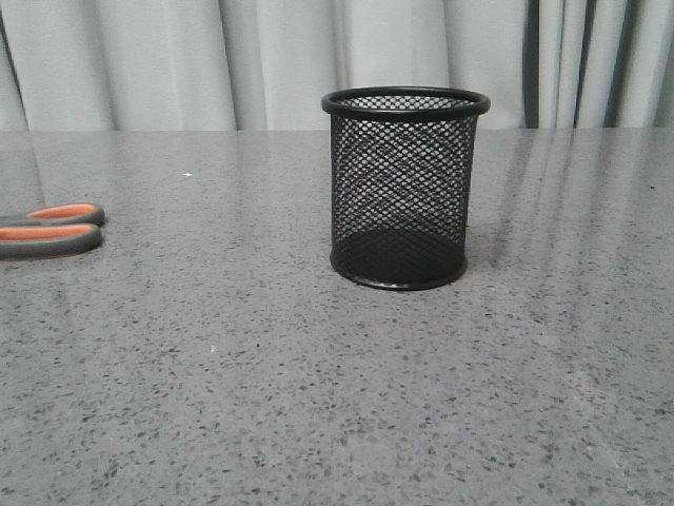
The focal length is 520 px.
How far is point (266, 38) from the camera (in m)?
0.63
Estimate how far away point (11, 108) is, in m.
0.66
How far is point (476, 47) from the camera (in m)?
0.68
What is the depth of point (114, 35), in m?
0.68
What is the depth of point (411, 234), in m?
0.27
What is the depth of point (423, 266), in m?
0.28
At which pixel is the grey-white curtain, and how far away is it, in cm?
(66, 65), 63.8 cm
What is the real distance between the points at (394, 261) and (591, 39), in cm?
56.3
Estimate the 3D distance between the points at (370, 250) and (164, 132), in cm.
52.5
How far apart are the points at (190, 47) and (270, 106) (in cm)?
11.7
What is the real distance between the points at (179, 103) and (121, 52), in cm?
9.7
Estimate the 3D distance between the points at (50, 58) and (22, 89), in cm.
5.6
